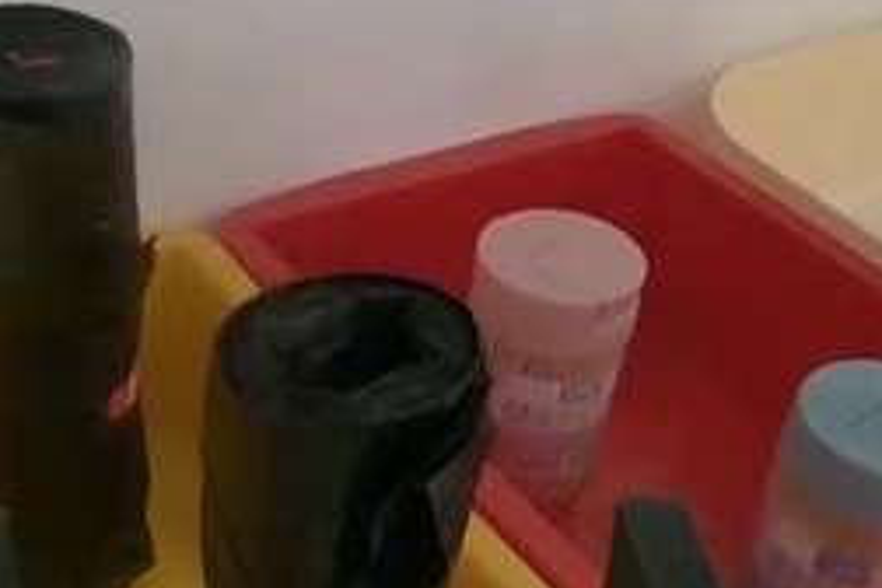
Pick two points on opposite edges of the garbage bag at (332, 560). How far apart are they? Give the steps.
True size ≈ 4.5 cm
Edge pixels: (206, 558), (457, 563)
Apparent size = √((457 - 206)² + (563 - 558)²) = 251 px
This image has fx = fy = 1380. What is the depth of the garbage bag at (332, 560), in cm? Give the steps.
Depth = focal length × true size / apparent size = 1380 × 4.5 / 251 = 24.7 cm
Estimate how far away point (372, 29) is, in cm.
43.4
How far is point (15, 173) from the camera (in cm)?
29.9
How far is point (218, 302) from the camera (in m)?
0.417
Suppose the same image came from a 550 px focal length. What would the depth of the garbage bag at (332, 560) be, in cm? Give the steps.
Depth = focal length × true size / apparent size = 550 × 4.5 / 251 = 9.9 cm
